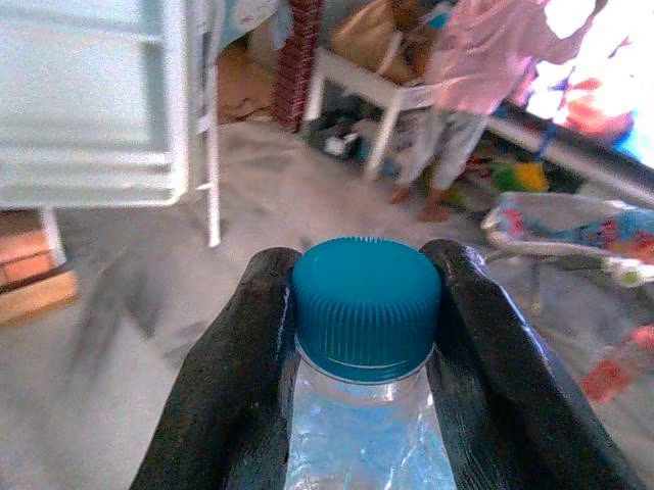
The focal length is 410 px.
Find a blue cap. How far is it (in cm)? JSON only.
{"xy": [366, 291], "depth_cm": 7.5}
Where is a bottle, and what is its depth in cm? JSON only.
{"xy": [355, 441], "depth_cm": 10.5}
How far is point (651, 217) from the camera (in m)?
1.277
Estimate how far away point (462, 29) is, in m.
1.199
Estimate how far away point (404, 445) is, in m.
0.107
